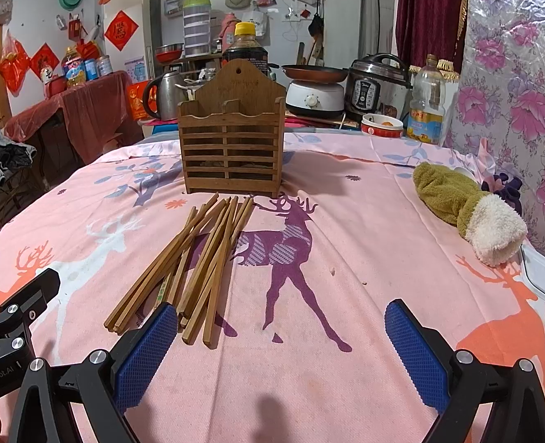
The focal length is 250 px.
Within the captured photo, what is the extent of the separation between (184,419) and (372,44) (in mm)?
2430

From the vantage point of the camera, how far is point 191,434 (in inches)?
4.18

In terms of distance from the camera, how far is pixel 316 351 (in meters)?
0.160

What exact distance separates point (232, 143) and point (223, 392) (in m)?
0.291

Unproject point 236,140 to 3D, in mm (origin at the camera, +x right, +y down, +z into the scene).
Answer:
(-49, -109, 328)

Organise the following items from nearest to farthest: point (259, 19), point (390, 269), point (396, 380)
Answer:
point (396, 380) < point (390, 269) < point (259, 19)

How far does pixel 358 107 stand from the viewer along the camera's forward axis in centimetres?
81.9

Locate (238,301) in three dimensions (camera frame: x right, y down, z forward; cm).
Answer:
(-2.8, 6.6, 20.0)

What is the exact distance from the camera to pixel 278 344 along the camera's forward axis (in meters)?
0.166

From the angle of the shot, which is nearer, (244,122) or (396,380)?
(396,380)

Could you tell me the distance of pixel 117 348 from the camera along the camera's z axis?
0.069 m

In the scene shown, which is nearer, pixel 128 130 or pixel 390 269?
pixel 390 269

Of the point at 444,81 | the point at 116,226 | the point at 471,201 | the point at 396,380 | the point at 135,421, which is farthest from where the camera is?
the point at 444,81

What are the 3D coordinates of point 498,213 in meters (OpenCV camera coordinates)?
(0.262, -0.013, 0.207)

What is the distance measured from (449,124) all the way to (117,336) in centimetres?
83.5

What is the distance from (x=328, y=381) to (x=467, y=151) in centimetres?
69.0

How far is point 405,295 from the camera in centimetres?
19.6

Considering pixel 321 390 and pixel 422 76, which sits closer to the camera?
pixel 321 390

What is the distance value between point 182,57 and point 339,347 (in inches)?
93.48

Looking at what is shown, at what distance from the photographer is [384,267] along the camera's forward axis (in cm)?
22.6

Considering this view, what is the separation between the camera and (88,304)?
0.603 feet

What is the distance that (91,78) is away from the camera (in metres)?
1.297

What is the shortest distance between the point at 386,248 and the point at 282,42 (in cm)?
238.8
